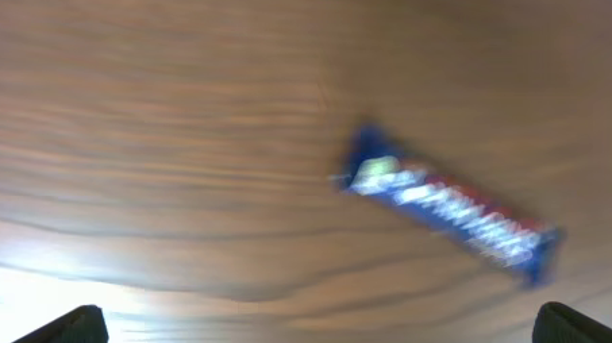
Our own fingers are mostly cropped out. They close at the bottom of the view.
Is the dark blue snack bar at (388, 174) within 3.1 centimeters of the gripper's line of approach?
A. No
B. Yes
A

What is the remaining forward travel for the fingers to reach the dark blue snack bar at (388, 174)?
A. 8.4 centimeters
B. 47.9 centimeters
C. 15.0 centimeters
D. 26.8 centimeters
C

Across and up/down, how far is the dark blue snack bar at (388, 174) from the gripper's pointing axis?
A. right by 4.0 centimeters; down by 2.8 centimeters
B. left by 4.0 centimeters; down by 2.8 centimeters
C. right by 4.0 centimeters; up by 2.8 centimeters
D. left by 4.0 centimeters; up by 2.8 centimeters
A

